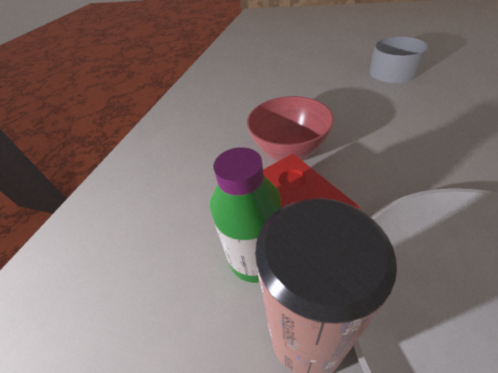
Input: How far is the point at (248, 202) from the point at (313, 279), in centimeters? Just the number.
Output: 7.9
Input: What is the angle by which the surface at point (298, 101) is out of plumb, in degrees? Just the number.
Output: 14
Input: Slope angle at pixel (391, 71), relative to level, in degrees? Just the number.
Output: 89
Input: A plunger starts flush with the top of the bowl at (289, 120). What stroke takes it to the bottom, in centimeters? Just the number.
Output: 4.4
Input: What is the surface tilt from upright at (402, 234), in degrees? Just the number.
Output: 67
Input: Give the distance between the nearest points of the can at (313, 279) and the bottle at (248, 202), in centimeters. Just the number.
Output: 2.6
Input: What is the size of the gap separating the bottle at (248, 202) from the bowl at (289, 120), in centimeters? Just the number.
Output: 8.1
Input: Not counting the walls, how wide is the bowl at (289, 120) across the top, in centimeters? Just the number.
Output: 9.5
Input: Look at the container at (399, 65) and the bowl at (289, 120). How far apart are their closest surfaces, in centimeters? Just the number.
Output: 17.2
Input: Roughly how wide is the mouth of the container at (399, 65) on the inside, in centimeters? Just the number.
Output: 7.2
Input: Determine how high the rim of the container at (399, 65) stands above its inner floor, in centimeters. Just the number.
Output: 3.8
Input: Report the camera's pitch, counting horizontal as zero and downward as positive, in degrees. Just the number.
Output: 47
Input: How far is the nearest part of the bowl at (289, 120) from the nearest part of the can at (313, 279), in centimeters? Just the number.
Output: 14.1
